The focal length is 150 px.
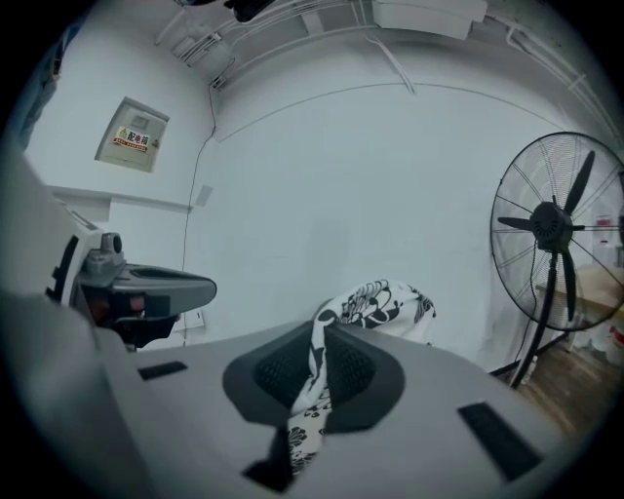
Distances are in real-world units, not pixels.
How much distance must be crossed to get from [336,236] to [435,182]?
62.3 cm

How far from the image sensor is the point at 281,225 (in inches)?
34.84

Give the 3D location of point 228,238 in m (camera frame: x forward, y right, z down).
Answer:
(1.022, -0.658, -0.072)

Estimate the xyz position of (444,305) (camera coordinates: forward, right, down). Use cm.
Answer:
(60.0, 67.6, 30.4)

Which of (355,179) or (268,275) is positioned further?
(268,275)

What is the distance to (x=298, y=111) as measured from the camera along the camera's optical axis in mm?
863

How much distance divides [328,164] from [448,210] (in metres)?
0.714

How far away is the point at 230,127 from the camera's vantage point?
1065 millimetres

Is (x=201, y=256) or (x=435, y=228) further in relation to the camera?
(x=201, y=256)

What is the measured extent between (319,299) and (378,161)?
84.7cm

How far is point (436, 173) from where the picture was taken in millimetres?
620

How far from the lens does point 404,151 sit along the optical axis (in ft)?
2.199

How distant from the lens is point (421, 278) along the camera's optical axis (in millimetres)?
647

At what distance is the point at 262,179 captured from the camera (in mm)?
935

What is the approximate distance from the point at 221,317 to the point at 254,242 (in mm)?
736

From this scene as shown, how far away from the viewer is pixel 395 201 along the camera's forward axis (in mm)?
694

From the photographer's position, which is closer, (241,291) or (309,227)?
(309,227)

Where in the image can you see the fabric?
(375, 302)
